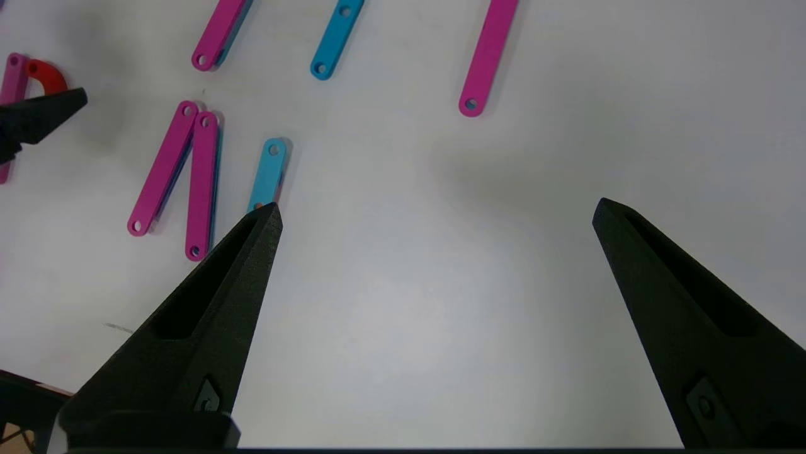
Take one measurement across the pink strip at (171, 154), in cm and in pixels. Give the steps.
Actual span ≈ 12.9 cm
Edge pixels: (136, 236), (194, 103)
Apparent span = √((194 - 136)² + (236 - 103)²) = 145 px
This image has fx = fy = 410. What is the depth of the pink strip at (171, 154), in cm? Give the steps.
Distance = focal length × actual span / apparent span = 410 × 12.9 / 145 = 36.5 cm
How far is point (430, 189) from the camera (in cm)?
32.8
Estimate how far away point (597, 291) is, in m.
0.306
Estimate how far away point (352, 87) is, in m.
0.340
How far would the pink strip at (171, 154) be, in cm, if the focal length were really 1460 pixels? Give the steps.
Distance = focal length × actual span / apparent span = 1460 × 12.9 / 145 = 129.9 cm
